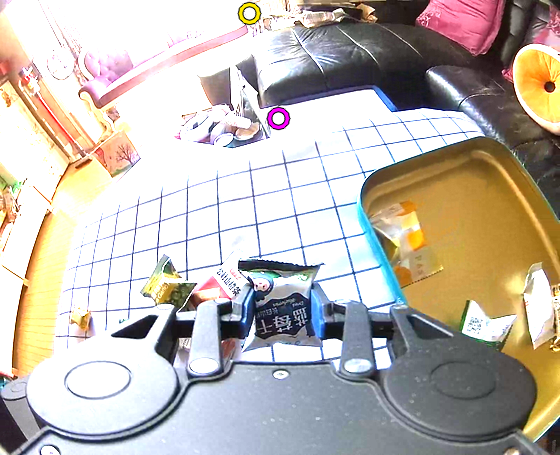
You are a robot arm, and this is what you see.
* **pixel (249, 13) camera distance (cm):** 164.1
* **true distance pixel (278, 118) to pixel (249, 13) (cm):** 160.5
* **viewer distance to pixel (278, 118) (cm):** 90.9
